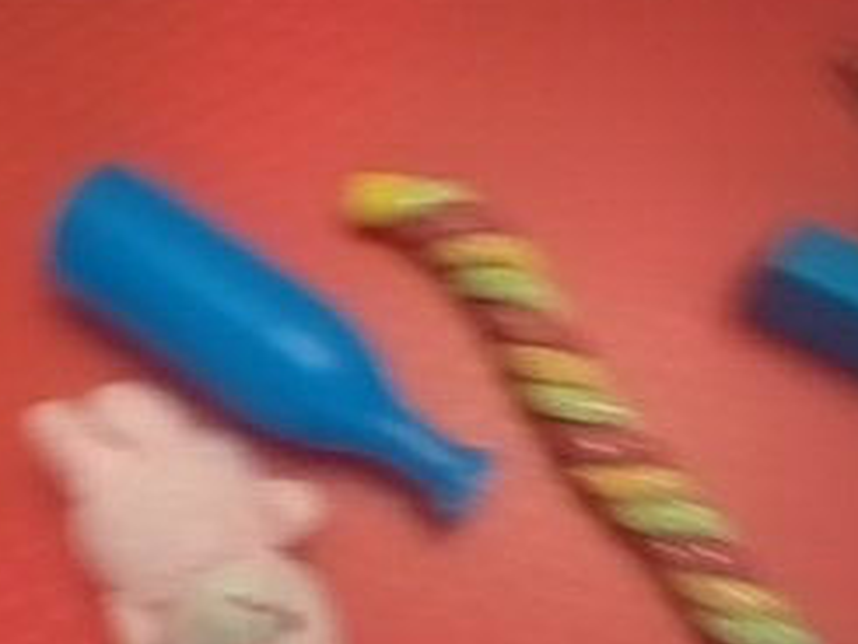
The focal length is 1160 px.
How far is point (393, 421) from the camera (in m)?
0.24
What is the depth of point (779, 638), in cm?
24.7
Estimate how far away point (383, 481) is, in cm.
26.3
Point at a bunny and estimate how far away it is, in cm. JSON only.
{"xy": [225, 603], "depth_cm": 22.5}
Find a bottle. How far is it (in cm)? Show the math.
Pixel: (246, 330)
Edges: (60, 205), (479, 498)
Size in pixels = √((479 - 60)² + (498 - 205)²) = 511 px
Physical size ≈ 10.9 cm
Depth = focal length × physical size / size in pixels = 1160 × 10.9 / 511 = 24.7 cm
